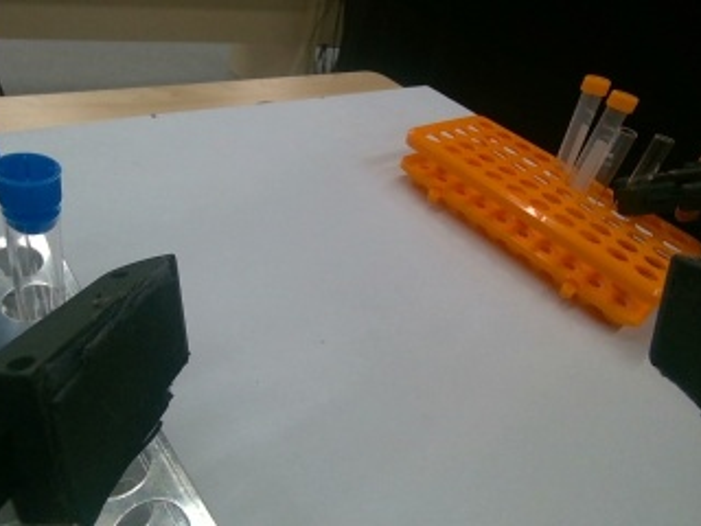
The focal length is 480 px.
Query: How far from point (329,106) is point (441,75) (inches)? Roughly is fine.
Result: 39 inches
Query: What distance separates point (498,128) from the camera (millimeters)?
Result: 474 millimeters
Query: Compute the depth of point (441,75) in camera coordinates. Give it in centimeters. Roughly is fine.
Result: 140 centimeters
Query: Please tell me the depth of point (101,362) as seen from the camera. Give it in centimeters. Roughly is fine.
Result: 7 centimeters
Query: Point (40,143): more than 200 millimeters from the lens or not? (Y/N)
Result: Y
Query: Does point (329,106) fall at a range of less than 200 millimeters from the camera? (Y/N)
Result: N
